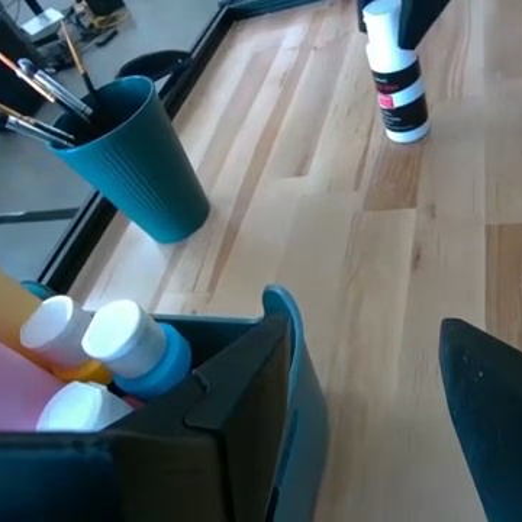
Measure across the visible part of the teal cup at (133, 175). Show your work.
Actual size: about 6.6 cm
Endpoints: (111, 201), (173, 130)
Size in pixels = sqrt((173 - 111)^2 + (201 - 130)^2) = 94 px
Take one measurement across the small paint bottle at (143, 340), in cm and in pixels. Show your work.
Actual size: about 2.8 cm
Endpoints: (111, 373), (162, 323)
Size in pixels = sqrt((162 - 111)^2 + (373 - 323)^2) = 71 px
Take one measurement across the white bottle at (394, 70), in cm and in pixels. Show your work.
Actual size: about 3.0 cm
Endpoints: (375, 75), (418, 65)
Size in pixels = sqrt((418 - 375)^2 + (75 - 65)^2) = 44 px
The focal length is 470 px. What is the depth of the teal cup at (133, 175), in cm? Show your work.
Depth = focal length * actual size / size in pixels = 470 * 6.6 / 94 = 33.0 cm
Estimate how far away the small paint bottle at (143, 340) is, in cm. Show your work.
Depth = focal length * actual size / size in pixels = 470 * 2.8 / 71 = 18.5 cm
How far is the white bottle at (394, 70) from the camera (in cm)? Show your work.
Depth = focal length * actual size / size in pixels = 470 * 3.0 / 44 = 32.0 cm
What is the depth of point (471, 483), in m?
0.21
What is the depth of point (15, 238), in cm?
212.8
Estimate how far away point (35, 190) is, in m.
2.36
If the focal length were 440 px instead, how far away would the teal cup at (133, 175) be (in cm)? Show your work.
Depth = focal length * actual size / size in pixels = 440 * 6.6 / 94 = 30.9 cm
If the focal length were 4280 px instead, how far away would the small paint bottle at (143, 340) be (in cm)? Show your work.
Depth = focal length * actual size / size in pixels = 4280 * 2.8 / 71 = 168.8 cm
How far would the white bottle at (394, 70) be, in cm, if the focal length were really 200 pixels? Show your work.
Depth = focal length * actual size / size in pixels = 200 * 3.0 / 44 = 13.6 cm
